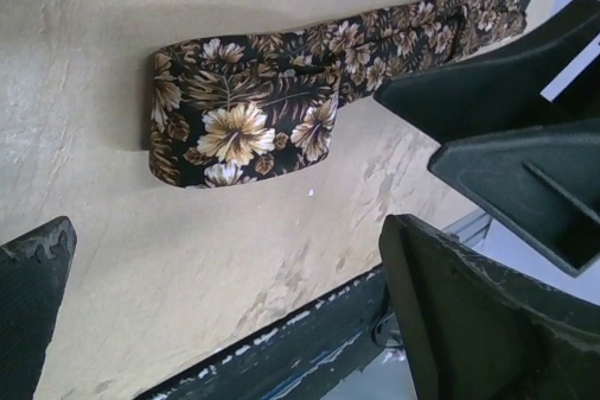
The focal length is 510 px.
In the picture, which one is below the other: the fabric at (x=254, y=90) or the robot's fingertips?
the robot's fingertips
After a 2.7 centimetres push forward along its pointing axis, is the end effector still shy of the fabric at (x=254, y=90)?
yep
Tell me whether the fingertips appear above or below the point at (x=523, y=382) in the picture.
above
